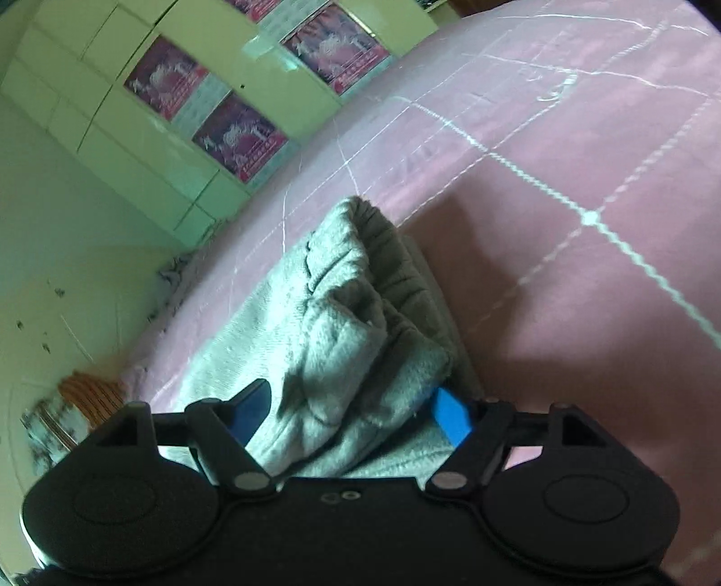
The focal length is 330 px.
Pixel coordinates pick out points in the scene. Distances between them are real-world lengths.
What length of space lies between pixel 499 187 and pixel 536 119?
87 mm

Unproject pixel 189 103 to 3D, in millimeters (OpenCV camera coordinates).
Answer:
(-986, -1228, 1635)

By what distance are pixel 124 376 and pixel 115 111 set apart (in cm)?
177.4

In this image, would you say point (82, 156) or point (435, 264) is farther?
point (82, 156)

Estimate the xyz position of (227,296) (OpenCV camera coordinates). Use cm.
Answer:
(-25.6, -1.0, 67.5)

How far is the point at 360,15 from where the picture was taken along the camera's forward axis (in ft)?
4.624

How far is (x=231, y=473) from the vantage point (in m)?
0.059

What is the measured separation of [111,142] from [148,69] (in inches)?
22.35

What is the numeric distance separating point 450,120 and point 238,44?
6.131ft

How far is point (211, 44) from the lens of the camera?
142.8 cm

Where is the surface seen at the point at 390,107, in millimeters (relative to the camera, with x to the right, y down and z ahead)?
(84, -394, 596)

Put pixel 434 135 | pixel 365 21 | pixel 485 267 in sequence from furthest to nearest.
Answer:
pixel 365 21 → pixel 434 135 → pixel 485 267

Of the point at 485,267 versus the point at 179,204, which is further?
the point at 179,204

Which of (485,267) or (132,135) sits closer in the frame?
(485,267)

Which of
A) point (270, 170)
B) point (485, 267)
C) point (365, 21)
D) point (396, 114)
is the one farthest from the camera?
point (270, 170)

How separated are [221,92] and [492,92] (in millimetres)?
1911

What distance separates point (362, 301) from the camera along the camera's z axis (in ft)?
0.458

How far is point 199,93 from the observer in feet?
5.285

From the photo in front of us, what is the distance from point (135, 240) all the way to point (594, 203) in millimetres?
2241

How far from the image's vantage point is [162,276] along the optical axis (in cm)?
149.7

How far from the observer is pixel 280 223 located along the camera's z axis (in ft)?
2.214

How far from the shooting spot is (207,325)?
67.7 cm

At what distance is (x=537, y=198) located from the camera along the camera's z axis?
0.577 feet
